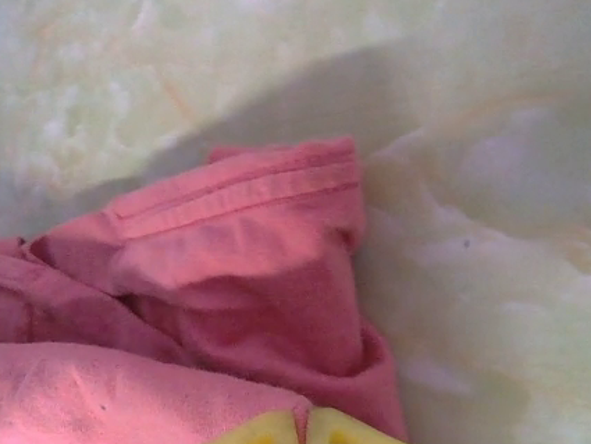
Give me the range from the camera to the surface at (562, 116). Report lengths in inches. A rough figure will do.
about 5 inches
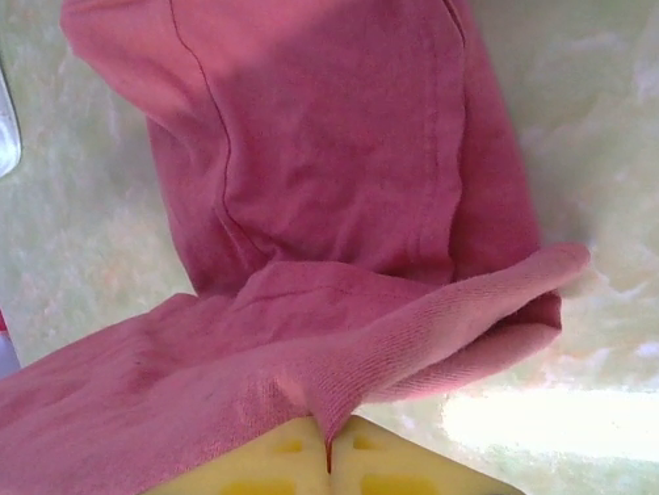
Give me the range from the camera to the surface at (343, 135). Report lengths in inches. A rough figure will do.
about 10 inches
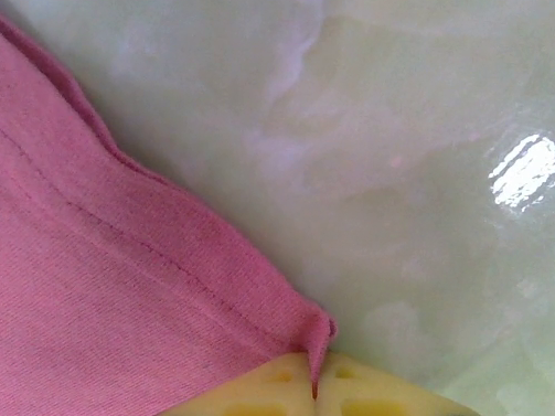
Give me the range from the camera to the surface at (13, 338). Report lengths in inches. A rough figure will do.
about 4 inches
